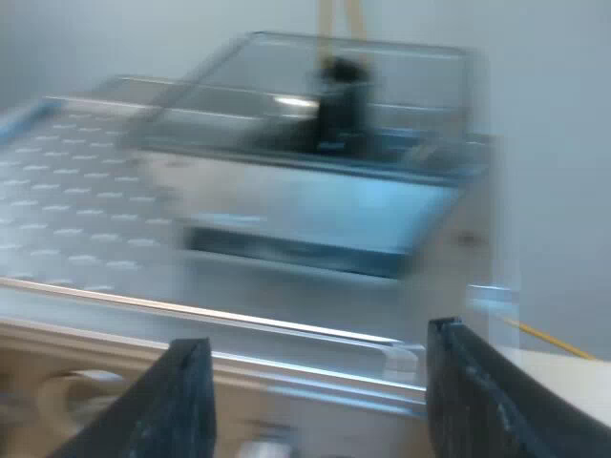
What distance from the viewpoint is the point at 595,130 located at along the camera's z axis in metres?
0.725

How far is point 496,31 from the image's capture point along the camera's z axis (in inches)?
26.76

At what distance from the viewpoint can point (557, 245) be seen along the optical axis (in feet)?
2.697

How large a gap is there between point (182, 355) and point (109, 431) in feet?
0.093

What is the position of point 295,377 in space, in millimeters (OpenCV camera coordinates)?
(-7, 51, 214)

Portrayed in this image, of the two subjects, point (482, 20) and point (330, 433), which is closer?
point (330, 433)

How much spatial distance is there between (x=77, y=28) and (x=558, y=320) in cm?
79.8

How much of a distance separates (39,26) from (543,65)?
64.8 cm

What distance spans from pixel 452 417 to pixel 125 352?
14.7 centimetres

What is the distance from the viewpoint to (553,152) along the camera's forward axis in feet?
2.457

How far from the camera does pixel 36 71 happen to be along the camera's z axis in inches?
32.42

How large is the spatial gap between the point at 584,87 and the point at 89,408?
66.2cm

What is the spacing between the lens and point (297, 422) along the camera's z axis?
223mm

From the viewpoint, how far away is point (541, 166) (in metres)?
0.763

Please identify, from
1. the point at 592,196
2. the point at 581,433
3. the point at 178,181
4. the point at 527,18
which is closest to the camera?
the point at 581,433

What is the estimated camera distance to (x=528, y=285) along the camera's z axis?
0.863m

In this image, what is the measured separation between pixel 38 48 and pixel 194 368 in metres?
0.832

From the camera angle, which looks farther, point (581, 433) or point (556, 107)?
point (556, 107)

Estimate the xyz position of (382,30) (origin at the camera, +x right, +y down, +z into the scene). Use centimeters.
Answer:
(8.1, -25.1, 70.2)

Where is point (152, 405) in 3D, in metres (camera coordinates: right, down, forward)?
(-0.025, 0.025, 0.089)

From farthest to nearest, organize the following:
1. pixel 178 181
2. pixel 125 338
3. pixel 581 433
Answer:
pixel 178 181
pixel 125 338
pixel 581 433

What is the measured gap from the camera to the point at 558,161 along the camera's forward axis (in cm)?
75.6

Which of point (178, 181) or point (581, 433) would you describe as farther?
point (178, 181)
